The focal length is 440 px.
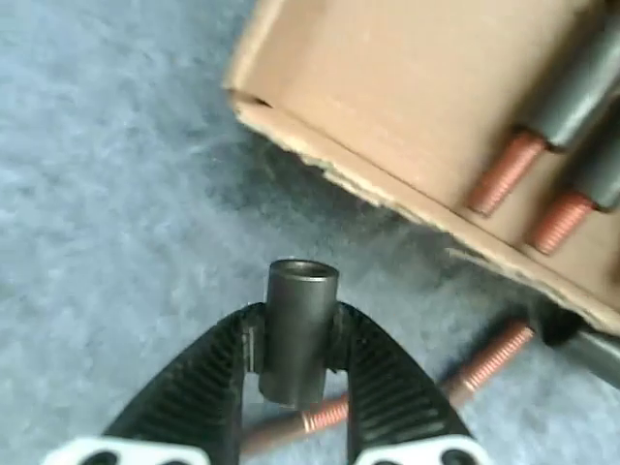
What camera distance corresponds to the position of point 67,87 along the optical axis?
5.10 inches

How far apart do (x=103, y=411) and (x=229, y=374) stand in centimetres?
9.8

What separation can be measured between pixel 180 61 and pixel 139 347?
0.097 metres

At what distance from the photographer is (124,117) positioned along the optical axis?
0.132 metres

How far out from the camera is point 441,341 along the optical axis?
15.3cm

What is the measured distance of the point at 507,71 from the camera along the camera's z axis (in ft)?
0.413

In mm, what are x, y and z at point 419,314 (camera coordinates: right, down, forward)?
(34, 28, 150)

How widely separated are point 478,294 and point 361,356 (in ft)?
0.212

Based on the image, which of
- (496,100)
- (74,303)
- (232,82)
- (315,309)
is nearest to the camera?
(232,82)

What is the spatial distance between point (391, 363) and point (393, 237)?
5.3cm

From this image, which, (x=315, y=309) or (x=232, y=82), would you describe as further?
(x=315, y=309)

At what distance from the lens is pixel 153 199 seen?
0.457ft

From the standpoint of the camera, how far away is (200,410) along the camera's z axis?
83 mm

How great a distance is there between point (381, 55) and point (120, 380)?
141mm

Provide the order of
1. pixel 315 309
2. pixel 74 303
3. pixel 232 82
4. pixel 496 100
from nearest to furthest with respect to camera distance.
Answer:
pixel 232 82
pixel 315 309
pixel 496 100
pixel 74 303

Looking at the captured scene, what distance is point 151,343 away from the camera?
0.154 meters

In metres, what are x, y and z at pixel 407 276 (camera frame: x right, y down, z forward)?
(0.029, 0.015, 0.146)

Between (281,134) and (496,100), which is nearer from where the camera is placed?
(281,134)

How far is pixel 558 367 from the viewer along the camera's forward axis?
155mm

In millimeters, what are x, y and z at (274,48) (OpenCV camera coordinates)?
(-9, -37, 89)

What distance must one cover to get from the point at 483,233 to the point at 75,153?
0.412 feet

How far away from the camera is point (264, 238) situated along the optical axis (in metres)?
0.143

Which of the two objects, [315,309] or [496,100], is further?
[496,100]
